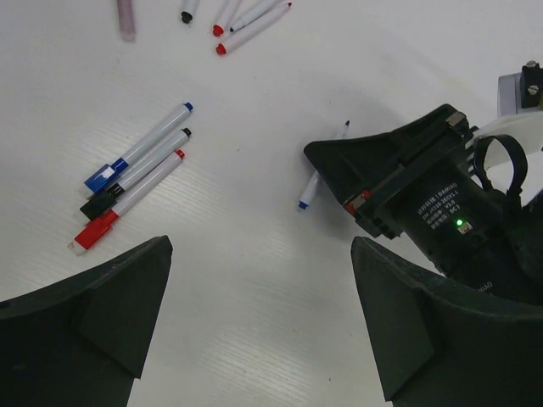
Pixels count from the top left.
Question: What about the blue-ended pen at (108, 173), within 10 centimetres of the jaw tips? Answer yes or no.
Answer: No

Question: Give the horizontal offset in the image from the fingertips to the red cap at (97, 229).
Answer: Left 12.7 centimetres

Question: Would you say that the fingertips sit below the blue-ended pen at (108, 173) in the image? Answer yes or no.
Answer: Yes

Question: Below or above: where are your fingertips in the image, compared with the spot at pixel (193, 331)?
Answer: Above

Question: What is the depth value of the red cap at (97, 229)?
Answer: 24.8 centimetres

